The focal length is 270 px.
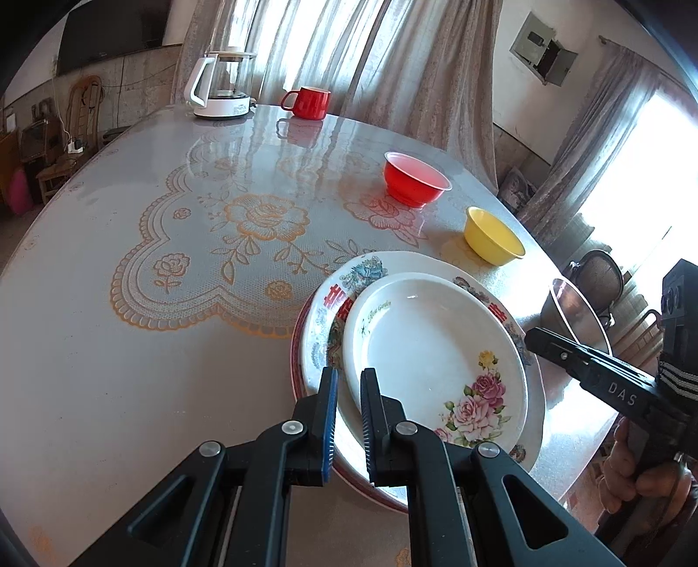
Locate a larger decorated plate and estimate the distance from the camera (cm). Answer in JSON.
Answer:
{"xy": [349, 279], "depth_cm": 18.3}

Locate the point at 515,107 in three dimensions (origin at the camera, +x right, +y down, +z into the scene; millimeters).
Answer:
(1575, -1838, 1604)

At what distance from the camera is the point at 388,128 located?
59.76 inches

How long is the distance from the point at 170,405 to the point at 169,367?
0.084ft

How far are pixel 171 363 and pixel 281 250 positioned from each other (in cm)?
13.9

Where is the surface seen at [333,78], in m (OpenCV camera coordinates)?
(-0.083, -1.463, 1.272)

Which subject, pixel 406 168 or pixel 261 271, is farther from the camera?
pixel 406 168

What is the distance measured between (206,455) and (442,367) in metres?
0.17

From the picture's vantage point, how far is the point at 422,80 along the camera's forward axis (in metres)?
1.25

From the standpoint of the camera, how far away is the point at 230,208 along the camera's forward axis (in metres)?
0.25

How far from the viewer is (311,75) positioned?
122.4 cm

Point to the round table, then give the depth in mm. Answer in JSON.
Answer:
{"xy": [130, 350], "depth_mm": 135}

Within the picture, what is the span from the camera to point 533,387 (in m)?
0.17

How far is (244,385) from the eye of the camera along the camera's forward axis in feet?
0.50

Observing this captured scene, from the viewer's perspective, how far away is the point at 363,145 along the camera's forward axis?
20.72 inches

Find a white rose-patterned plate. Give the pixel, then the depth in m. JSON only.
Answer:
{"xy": [431, 350], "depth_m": 0.195}

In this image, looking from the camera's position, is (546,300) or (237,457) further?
(546,300)

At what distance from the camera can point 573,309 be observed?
0.32 m

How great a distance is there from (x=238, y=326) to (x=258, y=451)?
0.13 metres

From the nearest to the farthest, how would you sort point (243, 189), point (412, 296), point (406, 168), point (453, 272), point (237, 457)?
1. point (237, 457)
2. point (412, 296)
3. point (453, 272)
4. point (243, 189)
5. point (406, 168)
